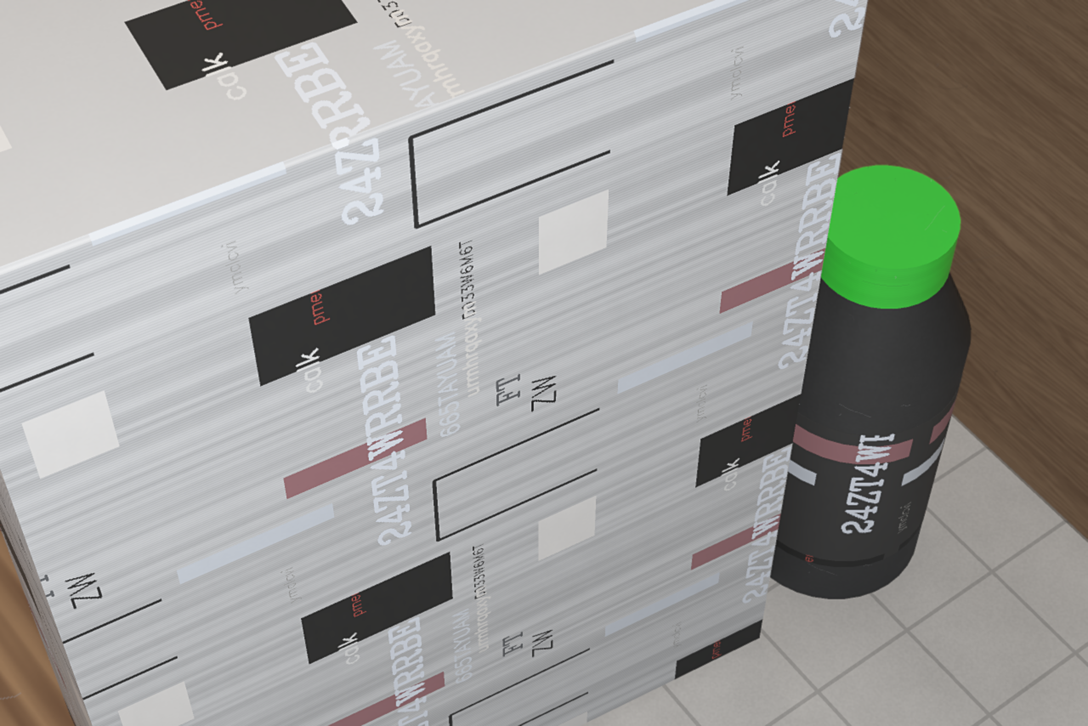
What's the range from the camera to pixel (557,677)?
Roughly 45.5 cm
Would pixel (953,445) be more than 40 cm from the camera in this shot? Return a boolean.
True
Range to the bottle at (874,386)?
Roughly 43.8 cm
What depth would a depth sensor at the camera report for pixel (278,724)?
Roughly 40.8 cm
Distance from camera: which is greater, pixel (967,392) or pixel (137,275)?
Pixel (967,392)
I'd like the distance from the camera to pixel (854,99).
Roughly 168.6 cm
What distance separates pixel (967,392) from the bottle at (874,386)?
Roughly 108.1 cm
